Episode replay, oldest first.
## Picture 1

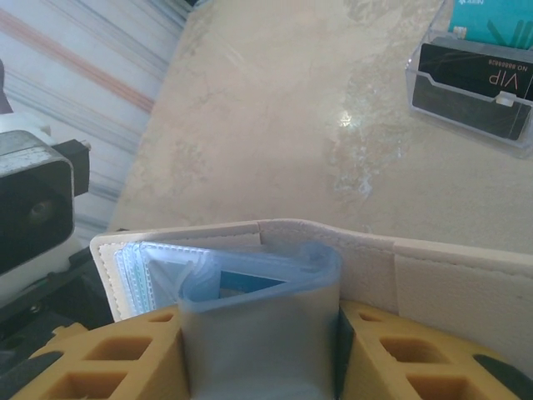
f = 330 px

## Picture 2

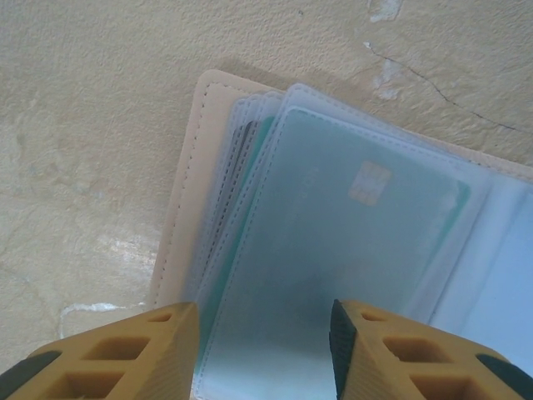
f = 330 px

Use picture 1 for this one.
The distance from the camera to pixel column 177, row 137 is 595 mm.
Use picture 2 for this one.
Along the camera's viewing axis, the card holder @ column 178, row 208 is 104 mm out.
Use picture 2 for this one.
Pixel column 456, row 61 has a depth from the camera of 92 mm.
